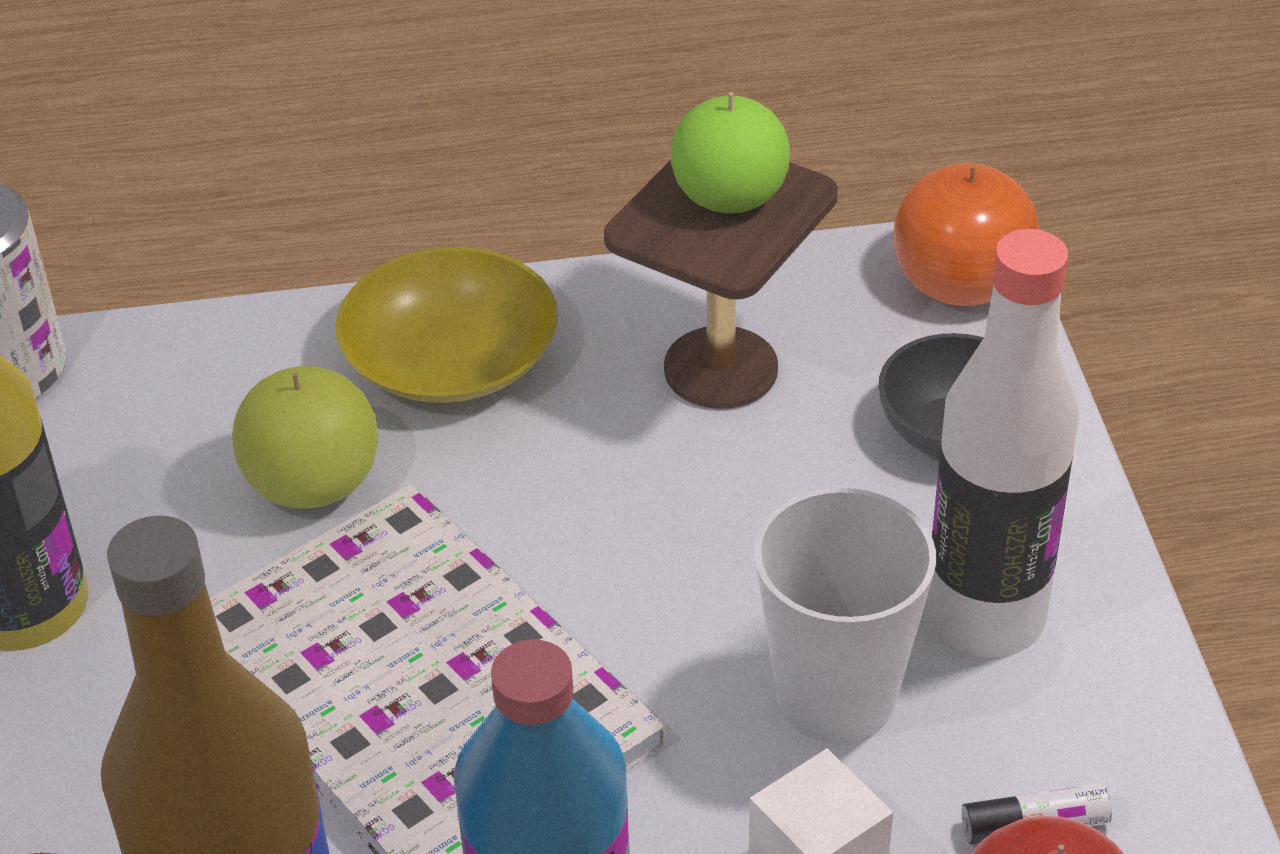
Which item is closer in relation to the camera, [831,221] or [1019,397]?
[1019,397]

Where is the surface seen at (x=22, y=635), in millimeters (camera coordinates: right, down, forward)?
(-301, 102, 1126)

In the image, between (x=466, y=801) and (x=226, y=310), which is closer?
(x=466, y=801)

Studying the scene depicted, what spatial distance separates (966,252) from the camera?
49.18 inches

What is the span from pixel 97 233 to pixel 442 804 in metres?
1.455

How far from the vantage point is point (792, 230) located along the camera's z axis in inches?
46.12

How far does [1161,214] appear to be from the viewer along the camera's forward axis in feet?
7.737

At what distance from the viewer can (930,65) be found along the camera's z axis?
255.0 centimetres

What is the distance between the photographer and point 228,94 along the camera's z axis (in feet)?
8.325

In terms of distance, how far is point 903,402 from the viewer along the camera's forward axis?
1231 mm

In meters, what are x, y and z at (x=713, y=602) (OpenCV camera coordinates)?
(0.036, 0.087, 1.146)

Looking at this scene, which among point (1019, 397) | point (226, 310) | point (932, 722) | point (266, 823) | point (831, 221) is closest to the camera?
point (266, 823)

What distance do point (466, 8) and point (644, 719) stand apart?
170.0cm

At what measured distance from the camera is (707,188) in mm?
1152

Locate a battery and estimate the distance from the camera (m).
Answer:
[1053,802], 1.034 m

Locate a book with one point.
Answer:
[401, 664]

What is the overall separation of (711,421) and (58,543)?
348 mm

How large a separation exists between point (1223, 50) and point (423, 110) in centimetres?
88.7

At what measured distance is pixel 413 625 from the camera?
44.07 inches
